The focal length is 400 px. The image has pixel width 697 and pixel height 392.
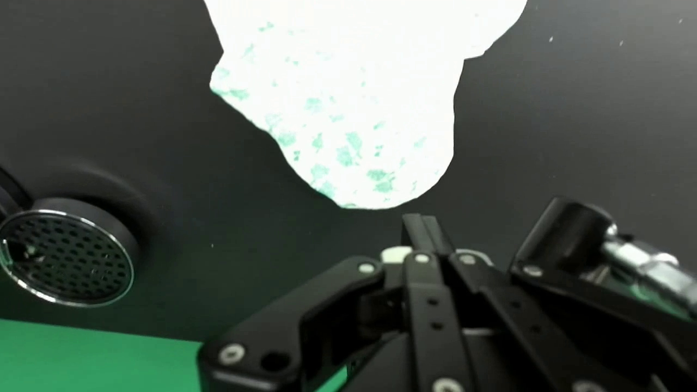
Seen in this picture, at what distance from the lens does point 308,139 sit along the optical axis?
0.747 feet

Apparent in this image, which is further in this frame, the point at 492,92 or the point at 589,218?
the point at 492,92

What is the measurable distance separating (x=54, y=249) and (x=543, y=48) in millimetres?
354

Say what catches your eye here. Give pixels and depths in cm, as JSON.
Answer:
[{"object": "cloth", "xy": [349, 109], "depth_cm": 21.6}]

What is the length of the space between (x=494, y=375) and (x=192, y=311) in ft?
1.121

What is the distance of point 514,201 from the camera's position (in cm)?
31.7

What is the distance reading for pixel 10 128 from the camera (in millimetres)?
259

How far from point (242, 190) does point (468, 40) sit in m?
0.183

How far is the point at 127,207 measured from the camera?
0.980 ft

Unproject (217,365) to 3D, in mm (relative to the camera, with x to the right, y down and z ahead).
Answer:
(-27, 34, 82)

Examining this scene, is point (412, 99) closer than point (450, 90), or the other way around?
point (412, 99)

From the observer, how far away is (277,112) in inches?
8.63

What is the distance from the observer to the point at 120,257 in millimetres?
287

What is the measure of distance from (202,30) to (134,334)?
29.9 centimetres

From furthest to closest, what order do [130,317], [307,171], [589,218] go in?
[130,317] > [307,171] > [589,218]

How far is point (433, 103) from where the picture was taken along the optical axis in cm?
22.9

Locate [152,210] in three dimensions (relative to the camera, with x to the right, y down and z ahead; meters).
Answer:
(-0.150, 0.009, 0.301)

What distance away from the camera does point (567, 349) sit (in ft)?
0.264
